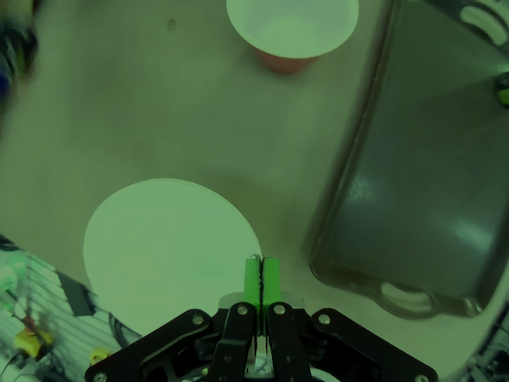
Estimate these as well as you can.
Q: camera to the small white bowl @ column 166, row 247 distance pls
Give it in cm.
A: 15.4 cm
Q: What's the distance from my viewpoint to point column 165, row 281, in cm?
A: 15.6 cm
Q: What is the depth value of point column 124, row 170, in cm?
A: 31.0 cm
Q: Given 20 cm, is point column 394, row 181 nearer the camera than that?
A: no
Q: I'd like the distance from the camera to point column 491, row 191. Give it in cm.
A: 28.2 cm
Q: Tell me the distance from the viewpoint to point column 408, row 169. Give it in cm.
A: 28.7 cm
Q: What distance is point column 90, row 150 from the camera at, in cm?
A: 30.9 cm
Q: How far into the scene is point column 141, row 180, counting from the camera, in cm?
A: 31.1 cm
